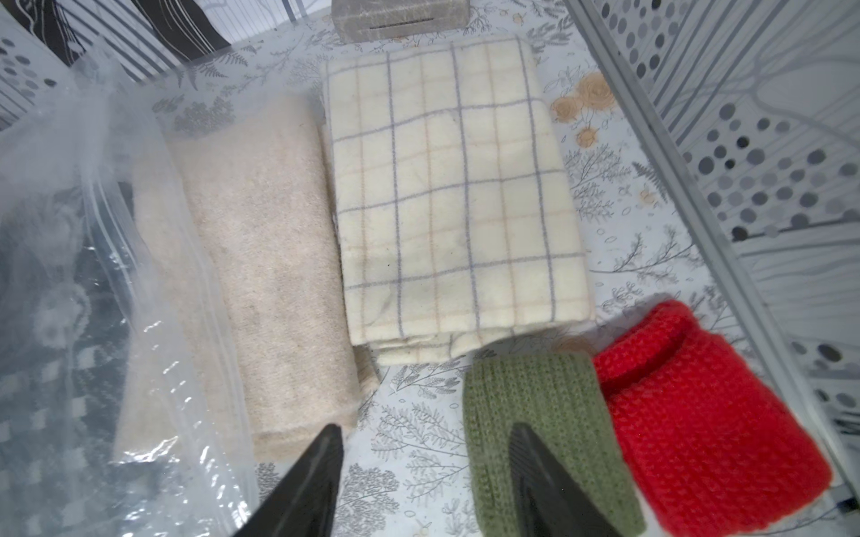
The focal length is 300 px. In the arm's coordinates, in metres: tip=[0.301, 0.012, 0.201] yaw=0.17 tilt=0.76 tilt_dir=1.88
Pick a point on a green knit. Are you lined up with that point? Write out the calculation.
Green knit: at (525, 390)
Going straight down, the gripper lands at: (453, 392)
Offset right in the picture ≈ 0.055 m
Offset up in the picture ≈ 0.006 m
Picture right, in the arm's axes = (cos(yaw), sin(yaw)) = (cos(0.17), sin(0.17)) = (0.986, 0.169)
Picture up, in the arm's axes = (-sin(yaw), cos(yaw)) = (-0.169, 0.986)
Move = offset right × picture right + offset up × picture up = 0.055 × (0.986, 0.169) + 0.006 × (-0.169, 0.986) = (0.053, 0.015) m
New position = tip + move = (0.301, 0.012) + (0.053, 0.015) = (0.354, 0.027) m
Distance to move = √(0.053² + 0.015²) = 0.055 m
Lined up (within 0.02 m)? 0.055 ≥ 0.02, so no
